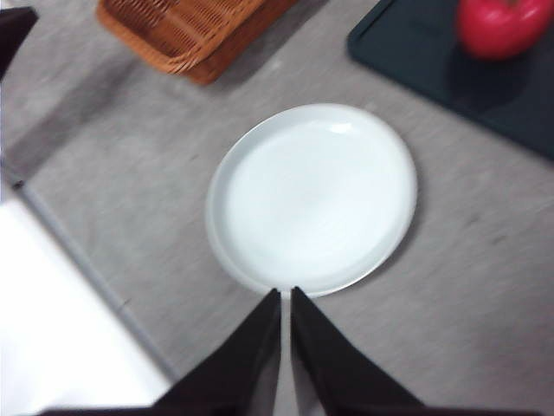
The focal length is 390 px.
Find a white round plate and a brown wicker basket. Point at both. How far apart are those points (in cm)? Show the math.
White round plate: pixel (310, 207), depth: about 35.9 cm
Brown wicker basket: pixel (214, 39), depth: about 39.3 cm
Difference across the image: about 19.3 cm
Depth difference = 39.3 - 35.9 = 3.4 cm
Total distance = sqrt(difference across the image^2 + depth difference^2) = sqrt(19.3^2 + 3.4^2) = 19.6 cm
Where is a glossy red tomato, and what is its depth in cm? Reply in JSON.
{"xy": [497, 29], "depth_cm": 32.6}
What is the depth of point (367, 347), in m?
0.303
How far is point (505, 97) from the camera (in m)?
0.351
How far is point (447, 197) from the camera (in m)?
0.334
